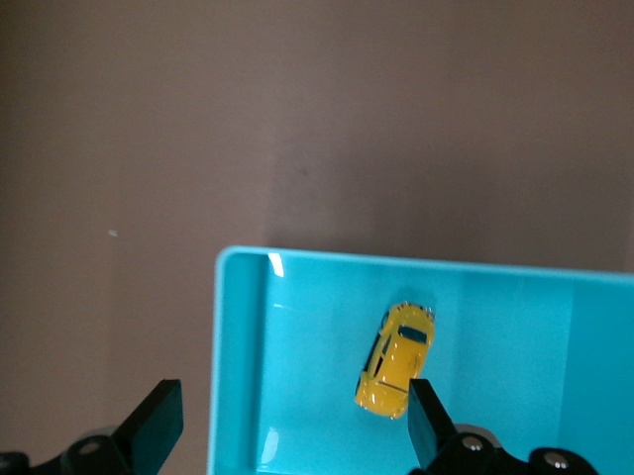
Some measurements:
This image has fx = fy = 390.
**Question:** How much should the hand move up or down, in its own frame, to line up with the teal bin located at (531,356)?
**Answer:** It's 6.3 cm down in the gripper's frame.

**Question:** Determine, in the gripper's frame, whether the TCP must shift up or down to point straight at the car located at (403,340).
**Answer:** Shift down.

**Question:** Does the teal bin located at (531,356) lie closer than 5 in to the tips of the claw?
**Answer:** no

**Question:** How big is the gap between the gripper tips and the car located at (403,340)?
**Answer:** Looks like 17.0 cm.

